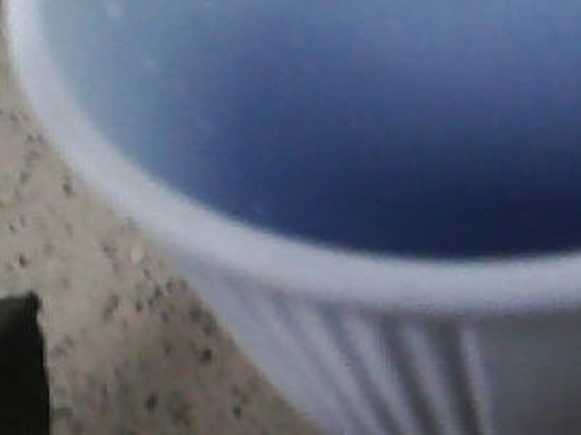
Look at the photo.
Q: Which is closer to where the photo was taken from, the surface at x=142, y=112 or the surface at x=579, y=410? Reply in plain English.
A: The surface at x=579, y=410 sits closer.
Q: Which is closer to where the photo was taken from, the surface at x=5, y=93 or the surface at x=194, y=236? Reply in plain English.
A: The surface at x=194, y=236 sits closer.
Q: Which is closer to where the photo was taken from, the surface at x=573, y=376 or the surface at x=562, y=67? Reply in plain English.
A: The surface at x=573, y=376 sits closer.
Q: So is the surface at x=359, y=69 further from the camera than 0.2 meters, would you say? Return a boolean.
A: false
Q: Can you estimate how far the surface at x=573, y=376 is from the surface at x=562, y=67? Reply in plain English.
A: Roughly 0.07 meters.
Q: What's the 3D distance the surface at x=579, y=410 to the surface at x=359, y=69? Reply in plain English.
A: Looks like 0.07 meters.
